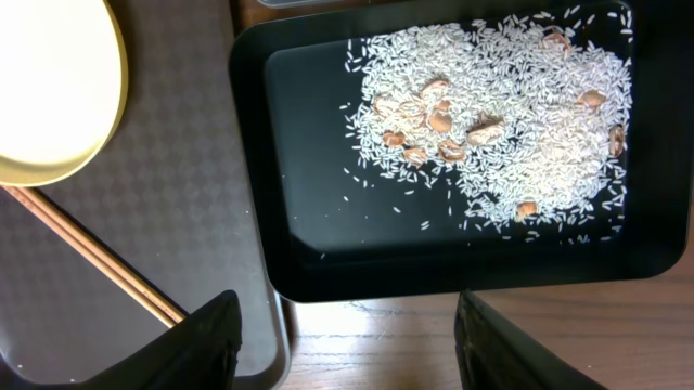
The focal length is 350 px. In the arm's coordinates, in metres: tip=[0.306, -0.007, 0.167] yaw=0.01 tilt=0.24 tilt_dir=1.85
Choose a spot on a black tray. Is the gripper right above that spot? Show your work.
Black tray: pixel (386, 259)
Going straight down, the gripper lands at: (360, 194)
Gap right in the image ≈ 0.020 m
Gap up in the image ≈ -0.052 m
Image right, in the arm's axes = (cos(yaw), sin(yaw)) = (cos(0.01), sin(0.01)) = (1.000, 0.010)
Image up, in the arm's axes = (-sin(yaw), cos(yaw)) = (-0.010, 1.000)
Move = gap right × image right + gap up × image up = 0.020 × (1.000, 0.010) + (-0.052) × (-0.010, 1.000) = (0.021, -0.052) m
Goal = tip + move = (0.306, -0.007) + (0.021, -0.052) = (0.327, -0.059) m
Distance to move = √(0.021² + (-0.052)²) = 0.056 m
Lined up (within 0.02 m)? 0.056 ≥ 0.02, so no
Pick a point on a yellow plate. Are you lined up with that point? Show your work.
Yellow plate: pixel (63, 63)
Going straight down, the gripper lands at: (360, 194)
Gap right in the image ≈ -0.223 m
Gap up in the image ≈ 0.098 m
Image right, in the arm's axes = (cos(yaw), sin(yaw)) = (cos(0.01), sin(0.01)) = (1.000, 0.010)
Image up, in the arm's axes = (-sin(yaw), cos(yaw)) = (-0.010, 1.000)
Move = gap right × image right + gap up × image up = -0.223 × (1.000, 0.010) + 0.098 × (-0.010, 1.000) = (-0.224, 0.096) m
Goal = tip + move = (0.306, -0.007) + (-0.224, 0.096) = (0.082, 0.089) m
Distance to move = √((-0.224)² + 0.096²) = 0.244 m
Lined up (within 0.02 m)? 0.244 ≥ 0.02, so no
